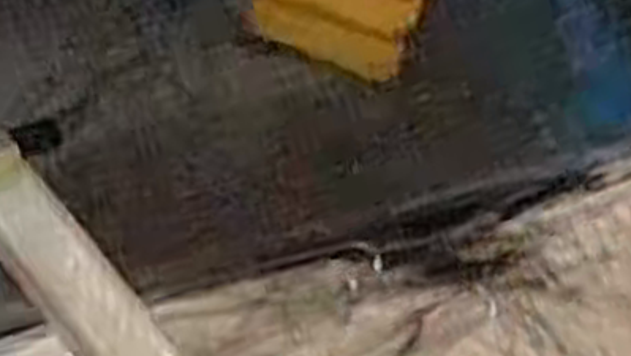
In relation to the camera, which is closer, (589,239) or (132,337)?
(132,337)

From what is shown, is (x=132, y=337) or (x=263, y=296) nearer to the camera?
(x=132, y=337)

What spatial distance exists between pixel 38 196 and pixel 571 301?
0.196m

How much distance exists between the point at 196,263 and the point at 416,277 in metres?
0.070

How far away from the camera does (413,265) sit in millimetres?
405

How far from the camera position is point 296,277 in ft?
1.329

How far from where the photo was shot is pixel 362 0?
14.98 inches

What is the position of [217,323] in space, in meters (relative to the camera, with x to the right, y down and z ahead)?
(-0.031, 0.046, 0.398)

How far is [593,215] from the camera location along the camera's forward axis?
0.411m

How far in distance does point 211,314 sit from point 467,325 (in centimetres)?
8.1

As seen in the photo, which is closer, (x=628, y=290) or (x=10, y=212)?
(x=10, y=212)

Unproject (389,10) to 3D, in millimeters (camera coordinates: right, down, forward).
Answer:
(22, -50, 380)

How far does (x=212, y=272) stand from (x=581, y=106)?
12.5cm

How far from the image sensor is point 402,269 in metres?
0.405

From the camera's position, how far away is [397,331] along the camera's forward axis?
1.318ft

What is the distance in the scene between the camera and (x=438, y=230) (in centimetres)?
40.7

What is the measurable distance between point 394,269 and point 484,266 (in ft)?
0.094

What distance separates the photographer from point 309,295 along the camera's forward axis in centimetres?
40.4

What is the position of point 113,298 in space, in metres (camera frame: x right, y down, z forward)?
(-0.044, 0.026, 0.271)

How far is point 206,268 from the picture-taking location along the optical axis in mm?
401

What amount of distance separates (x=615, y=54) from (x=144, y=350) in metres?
0.180
